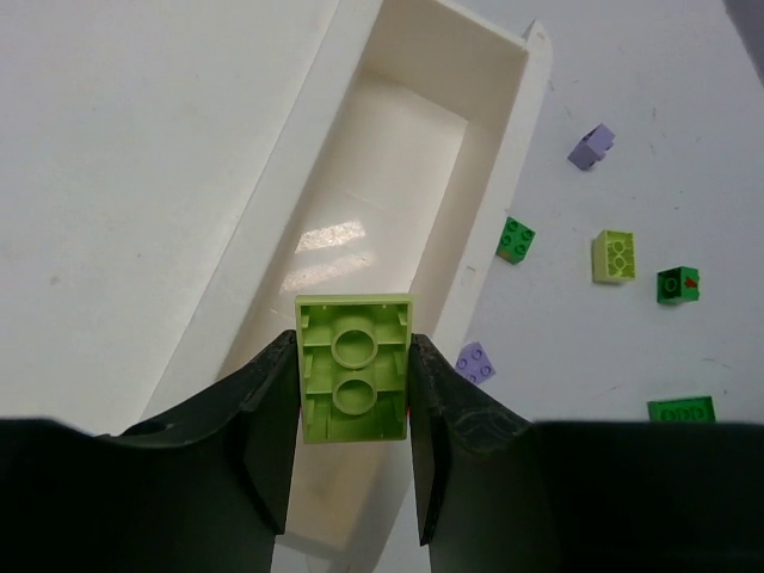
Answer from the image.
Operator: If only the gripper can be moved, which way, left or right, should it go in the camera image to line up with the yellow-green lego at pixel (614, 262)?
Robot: Right
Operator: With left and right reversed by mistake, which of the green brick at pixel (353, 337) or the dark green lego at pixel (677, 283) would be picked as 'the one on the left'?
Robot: The dark green lego
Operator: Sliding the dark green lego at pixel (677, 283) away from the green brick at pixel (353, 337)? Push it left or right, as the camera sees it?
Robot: Right
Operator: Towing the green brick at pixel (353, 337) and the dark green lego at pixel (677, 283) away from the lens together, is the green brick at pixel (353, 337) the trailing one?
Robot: Yes
